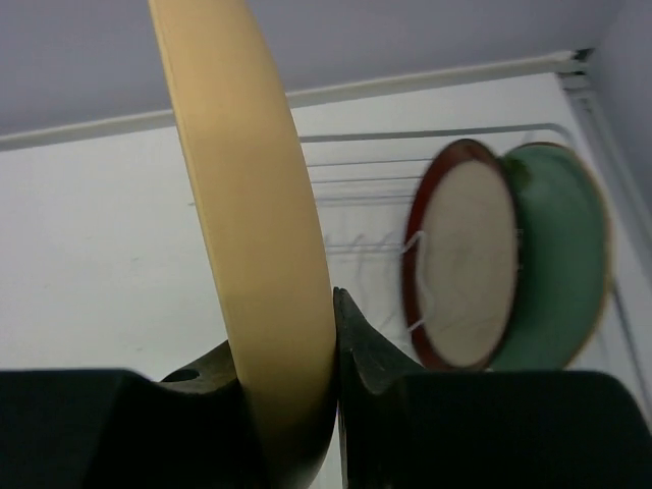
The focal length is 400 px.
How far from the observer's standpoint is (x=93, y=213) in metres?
0.524

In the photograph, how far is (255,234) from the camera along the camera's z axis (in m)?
0.073

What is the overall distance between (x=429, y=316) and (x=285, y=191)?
34.7 centimetres

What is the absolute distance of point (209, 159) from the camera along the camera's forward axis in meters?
0.069

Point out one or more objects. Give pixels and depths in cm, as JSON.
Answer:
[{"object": "pale teal plate", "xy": [559, 256], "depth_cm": 25.3}]

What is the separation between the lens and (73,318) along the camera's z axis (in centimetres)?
46.7

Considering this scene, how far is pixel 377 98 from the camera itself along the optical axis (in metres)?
0.565

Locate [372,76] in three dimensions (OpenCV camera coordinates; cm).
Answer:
(6.3, -24.4, 57.4)

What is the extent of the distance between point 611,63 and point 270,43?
44.5cm

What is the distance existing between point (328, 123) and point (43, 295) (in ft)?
1.376

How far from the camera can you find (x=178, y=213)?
0.513 m

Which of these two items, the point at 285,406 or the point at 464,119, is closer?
the point at 285,406

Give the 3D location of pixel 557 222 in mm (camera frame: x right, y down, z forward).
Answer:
(148, -16, 258)

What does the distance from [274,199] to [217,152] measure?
0.013 metres

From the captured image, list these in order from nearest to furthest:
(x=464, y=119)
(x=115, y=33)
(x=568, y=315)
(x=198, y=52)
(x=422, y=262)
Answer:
(x=198, y=52)
(x=568, y=315)
(x=422, y=262)
(x=115, y=33)
(x=464, y=119)

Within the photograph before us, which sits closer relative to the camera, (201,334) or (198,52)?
(198,52)

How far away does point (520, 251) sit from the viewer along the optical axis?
0.252 meters

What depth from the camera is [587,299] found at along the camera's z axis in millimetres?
247
